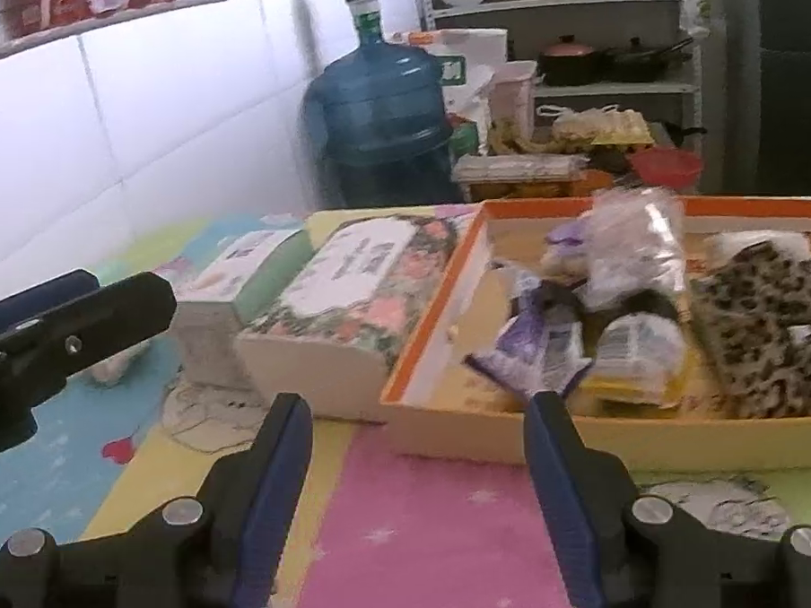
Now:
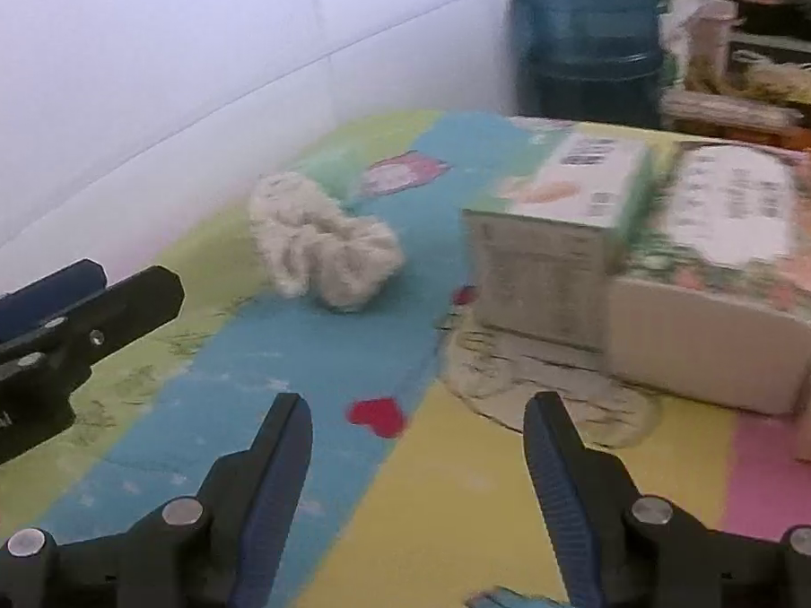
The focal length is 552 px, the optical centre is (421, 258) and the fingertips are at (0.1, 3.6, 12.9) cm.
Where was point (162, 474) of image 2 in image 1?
out of view
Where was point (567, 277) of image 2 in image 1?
[221, 340]
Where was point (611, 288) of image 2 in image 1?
[235, 344]
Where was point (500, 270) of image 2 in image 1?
[184, 342]
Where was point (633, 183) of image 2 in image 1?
[269, 265]
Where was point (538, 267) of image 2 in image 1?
[202, 336]
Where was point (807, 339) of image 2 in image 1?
[366, 360]
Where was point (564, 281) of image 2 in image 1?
[220, 343]
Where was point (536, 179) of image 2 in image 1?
[204, 273]
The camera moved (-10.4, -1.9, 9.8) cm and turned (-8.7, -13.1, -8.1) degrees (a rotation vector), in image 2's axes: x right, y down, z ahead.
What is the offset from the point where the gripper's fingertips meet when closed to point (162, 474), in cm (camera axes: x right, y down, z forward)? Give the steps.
Match in image 1: out of view, so can't triangulate
Estimated depth ≈ 21.1 cm
Right of the camera ≈ -11.4 cm
Down from the camera ≈ 9.6 cm
From the fingertips = (right, down, depth) − fingertips = (-11.4, 9.6, 21.1) − (0.1, 3.6, 12.9) = (-11.5, 6.0, 8.2) cm
If I closed now, would that point be between the fingertips? no
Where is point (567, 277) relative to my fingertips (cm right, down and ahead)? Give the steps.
Match in image 1: (221, 340)
Lens distortion: too large to triangulate
Estimated depth ≈ 21.8 cm
Right of the camera = (x − centre x) × depth / focal length = (567 − 421) × 21.8 / 552 = 5.8 cm
Down from the camera = (y − centre y) × depth / focal length = (277 − 258) × 21.8 / 552 = 0.8 cm
From the fingertips = (right, down, depth) − fingertips = (5.8, 0.8, 21.8) − (0.1, 3.6, 12.9) = (5.7, -2.8, 8.9) cm
If I closed now, would that point be between the fingertips? no
